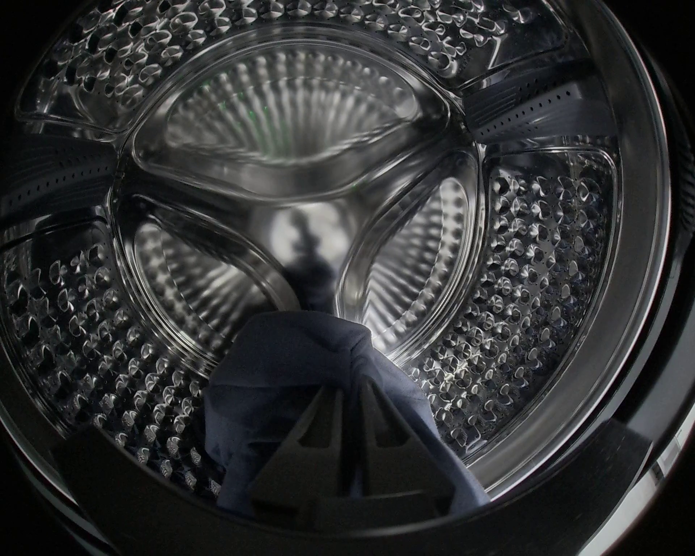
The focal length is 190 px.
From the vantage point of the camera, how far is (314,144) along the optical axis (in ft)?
0.502

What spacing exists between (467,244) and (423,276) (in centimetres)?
8.8

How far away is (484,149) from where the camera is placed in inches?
7.27

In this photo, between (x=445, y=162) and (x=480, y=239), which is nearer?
(x=445, y=162)

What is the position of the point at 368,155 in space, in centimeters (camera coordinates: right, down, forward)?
(2.1, -12.2, 16.7)

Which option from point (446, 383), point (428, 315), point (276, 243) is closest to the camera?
point (276, 243)

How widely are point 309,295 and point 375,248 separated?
0.086 meters

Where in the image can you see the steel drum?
(543, 253)

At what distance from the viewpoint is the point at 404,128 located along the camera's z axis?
0.173m

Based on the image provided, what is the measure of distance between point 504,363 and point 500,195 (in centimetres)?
21.5

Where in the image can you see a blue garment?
(290, 375)

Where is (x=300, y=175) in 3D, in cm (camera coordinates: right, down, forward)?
(-4.3, -9.3, 15.6)

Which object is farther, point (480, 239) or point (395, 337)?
point (395, 337)

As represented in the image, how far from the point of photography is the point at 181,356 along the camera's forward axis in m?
0.187

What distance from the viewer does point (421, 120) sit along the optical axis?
17.5cm

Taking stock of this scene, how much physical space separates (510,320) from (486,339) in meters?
0.042

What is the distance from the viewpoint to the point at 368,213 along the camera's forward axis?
182 mm

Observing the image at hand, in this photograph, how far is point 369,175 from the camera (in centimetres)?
17.1

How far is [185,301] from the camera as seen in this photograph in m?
0.187
